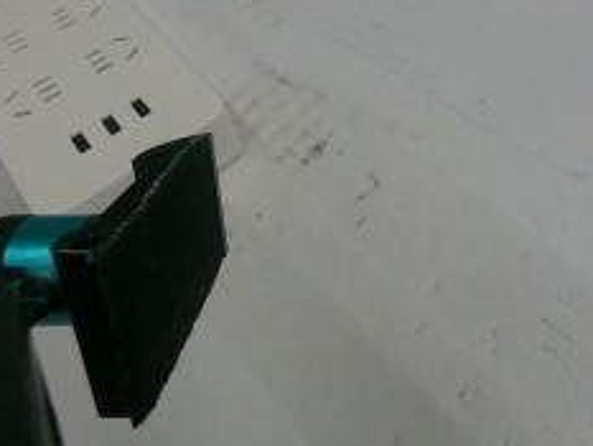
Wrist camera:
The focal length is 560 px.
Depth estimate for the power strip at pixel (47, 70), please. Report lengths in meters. 0.272 metres
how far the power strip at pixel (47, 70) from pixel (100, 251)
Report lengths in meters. 0.228 metres
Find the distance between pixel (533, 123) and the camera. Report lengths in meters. 0.243 metres
